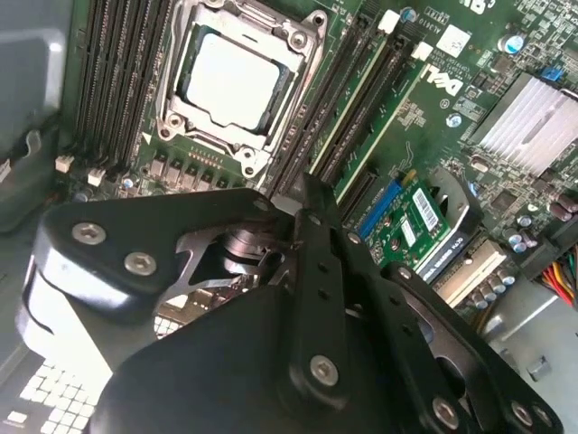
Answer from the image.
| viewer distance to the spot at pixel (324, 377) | 0.064 m |
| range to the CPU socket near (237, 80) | 0.193 m |
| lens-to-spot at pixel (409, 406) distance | 0.068 m |
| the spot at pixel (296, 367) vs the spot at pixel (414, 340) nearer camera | the spot at pixel (296, 367) |
